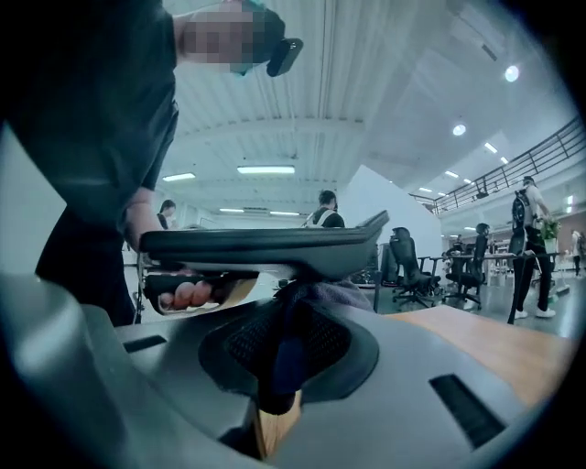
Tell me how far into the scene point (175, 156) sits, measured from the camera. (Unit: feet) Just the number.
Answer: 7.8
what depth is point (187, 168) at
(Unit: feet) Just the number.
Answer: 9.5
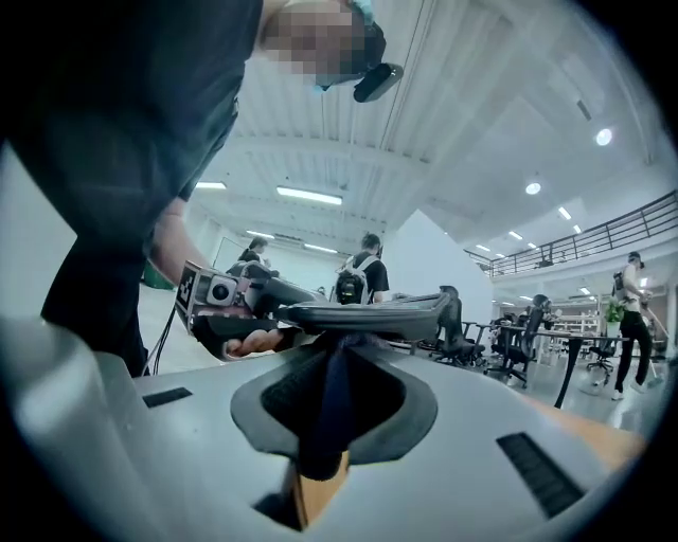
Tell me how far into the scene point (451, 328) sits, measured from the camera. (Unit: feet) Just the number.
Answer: 5.1
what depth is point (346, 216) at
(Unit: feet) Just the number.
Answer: 12.0
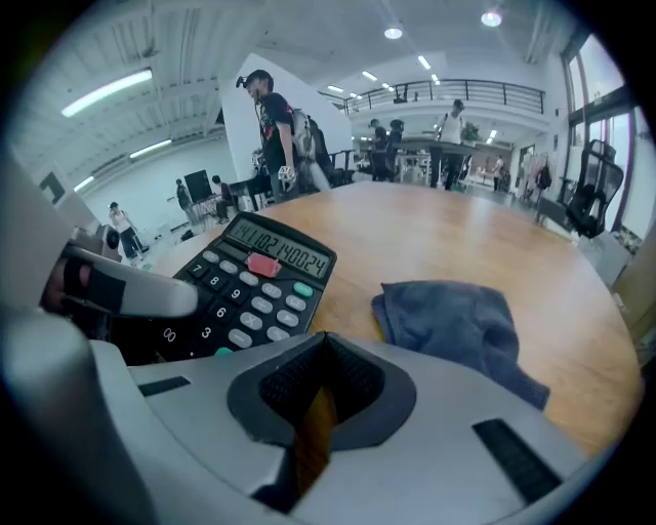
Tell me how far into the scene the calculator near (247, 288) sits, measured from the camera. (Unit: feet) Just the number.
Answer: 0.4
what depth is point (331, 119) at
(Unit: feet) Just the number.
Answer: 11.3
